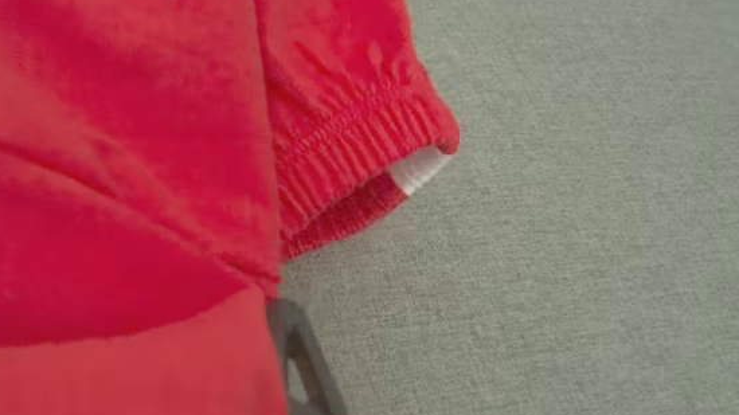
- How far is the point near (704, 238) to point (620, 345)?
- Approx. 5.8 cm
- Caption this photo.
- A red garment with a gathered cuff lies on a grey fabric surface.
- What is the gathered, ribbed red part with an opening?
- An elastic cuff
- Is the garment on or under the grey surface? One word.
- On
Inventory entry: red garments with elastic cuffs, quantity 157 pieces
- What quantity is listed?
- 157 pieces
